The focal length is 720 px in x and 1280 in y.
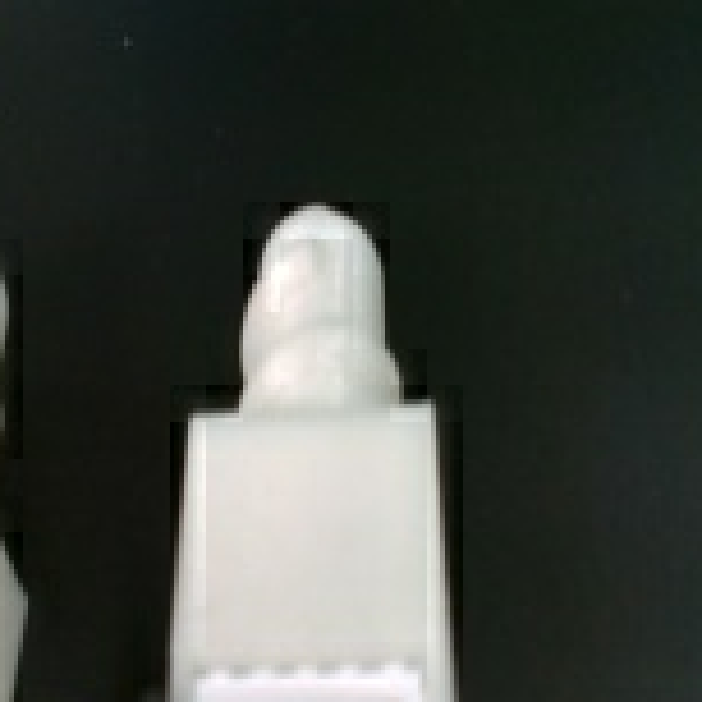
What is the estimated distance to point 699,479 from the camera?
0.391 feet

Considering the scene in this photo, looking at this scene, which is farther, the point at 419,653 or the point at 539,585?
the point at 539,585

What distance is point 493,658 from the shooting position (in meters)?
0.109

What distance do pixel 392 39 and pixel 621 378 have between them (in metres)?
0.066

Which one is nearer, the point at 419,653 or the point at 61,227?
the point at 419,653

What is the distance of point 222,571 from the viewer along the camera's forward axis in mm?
71

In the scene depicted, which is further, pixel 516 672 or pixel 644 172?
pixel 644 172

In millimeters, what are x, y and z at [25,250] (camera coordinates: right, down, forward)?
(-64, -11, 140)

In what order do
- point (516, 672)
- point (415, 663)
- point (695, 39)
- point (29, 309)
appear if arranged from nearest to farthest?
point (415, 663), point (516, 672), point (29, 309), point (695, 39)

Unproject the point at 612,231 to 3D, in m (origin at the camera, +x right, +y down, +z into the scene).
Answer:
(0.049, -0.013, 0.139)

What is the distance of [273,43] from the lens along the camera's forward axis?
0.530 feet

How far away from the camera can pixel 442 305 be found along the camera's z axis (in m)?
0.134

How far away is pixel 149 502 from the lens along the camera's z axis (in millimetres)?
119

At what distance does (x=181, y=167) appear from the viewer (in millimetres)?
148

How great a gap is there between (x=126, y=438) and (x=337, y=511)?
2.50 inches

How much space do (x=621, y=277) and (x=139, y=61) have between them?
4.08 inches

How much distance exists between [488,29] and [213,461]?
0.107 m

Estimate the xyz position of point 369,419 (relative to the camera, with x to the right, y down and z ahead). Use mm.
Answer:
(2, 4, 78)

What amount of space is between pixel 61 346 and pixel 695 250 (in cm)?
11.7

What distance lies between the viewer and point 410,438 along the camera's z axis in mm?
76

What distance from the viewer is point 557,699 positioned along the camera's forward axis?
0.106 m

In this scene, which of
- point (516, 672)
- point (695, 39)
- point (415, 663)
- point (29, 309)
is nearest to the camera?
point (415, 663)
